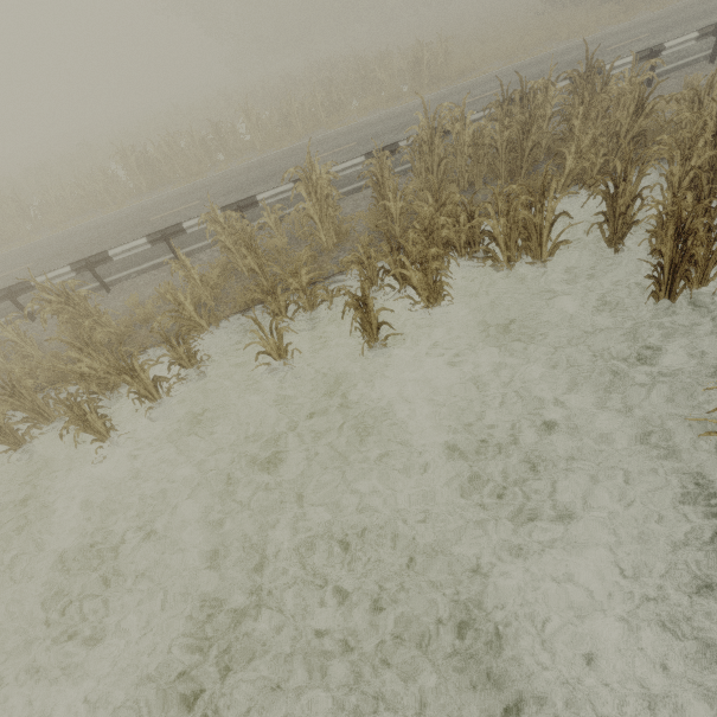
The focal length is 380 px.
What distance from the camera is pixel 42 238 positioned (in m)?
15.3

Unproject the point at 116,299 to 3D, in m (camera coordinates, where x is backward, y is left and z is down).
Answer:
(-9.59, 6.12, -1.50)

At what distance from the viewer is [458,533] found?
14.3 ft

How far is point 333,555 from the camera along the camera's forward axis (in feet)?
15.0

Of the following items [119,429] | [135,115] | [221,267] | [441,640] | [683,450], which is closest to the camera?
[441,640]

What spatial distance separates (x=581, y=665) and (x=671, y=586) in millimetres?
1088

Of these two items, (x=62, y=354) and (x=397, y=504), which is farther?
(x=62, y=354)

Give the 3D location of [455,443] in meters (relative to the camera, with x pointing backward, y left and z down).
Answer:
(-5.16, -1.32, 1.16)

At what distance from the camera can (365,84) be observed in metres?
19.6

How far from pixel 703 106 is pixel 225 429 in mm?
10163

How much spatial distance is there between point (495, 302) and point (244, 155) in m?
15.8

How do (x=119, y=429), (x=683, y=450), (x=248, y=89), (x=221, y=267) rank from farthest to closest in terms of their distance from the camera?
(x=248, y=89)
(x=221, y=267)
(x=119, y=429)
(x=683, y=450)

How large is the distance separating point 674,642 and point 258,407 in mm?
5827

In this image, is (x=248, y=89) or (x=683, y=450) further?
(x=248, y=89)

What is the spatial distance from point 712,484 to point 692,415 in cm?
86

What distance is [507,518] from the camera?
429 centimetres

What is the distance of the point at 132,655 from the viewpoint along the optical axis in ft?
14.3

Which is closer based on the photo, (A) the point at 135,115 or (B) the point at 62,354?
(B) the point at 62,354

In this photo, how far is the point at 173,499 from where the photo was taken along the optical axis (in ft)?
18.8

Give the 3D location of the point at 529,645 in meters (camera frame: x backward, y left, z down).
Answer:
(-3.48, -1.56, 2.62)

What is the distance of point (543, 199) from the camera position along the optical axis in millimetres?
6019

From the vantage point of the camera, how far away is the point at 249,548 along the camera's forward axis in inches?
193
